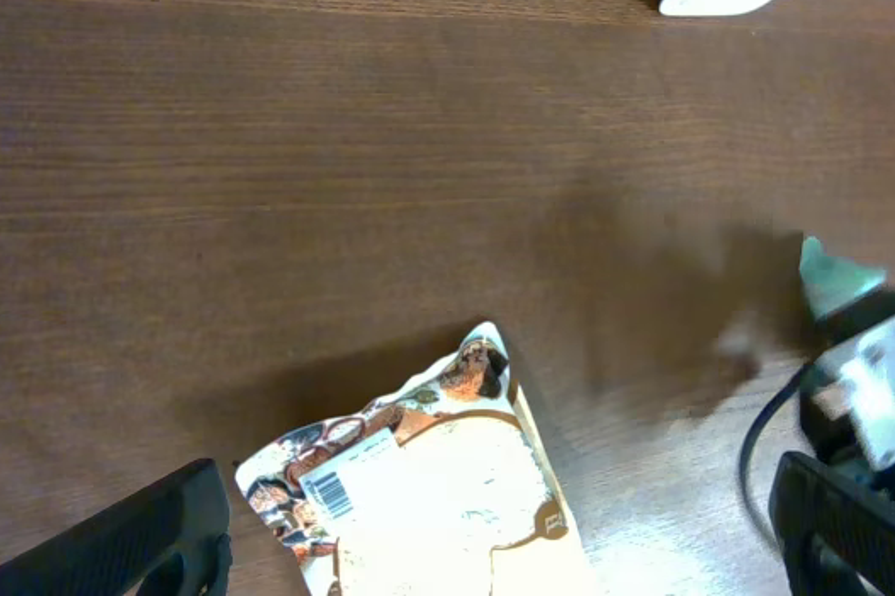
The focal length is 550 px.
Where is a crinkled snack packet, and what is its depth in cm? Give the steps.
Pixel: (405, 493)
Endpoints: (294, 553), (543, 455)
Apparent span = √((543 − 294)² + (553 − 455)²) = 268 px
Real span ≈ 14.2 cm
Distance from the camera = focal length × real span / apparent span = 550 × 14.2 / 268 = 29.1 cm
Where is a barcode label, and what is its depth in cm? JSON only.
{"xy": [328, 491], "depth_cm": 27.0}
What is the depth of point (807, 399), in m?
0.327
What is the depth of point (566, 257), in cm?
34.5
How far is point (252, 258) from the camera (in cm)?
28.2
